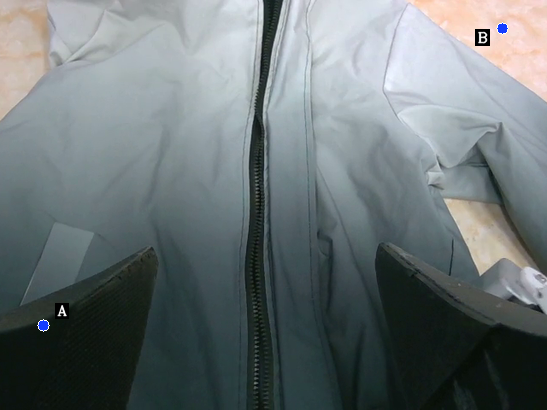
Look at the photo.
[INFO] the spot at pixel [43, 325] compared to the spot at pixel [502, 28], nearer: The spot at pixel [43, 325]
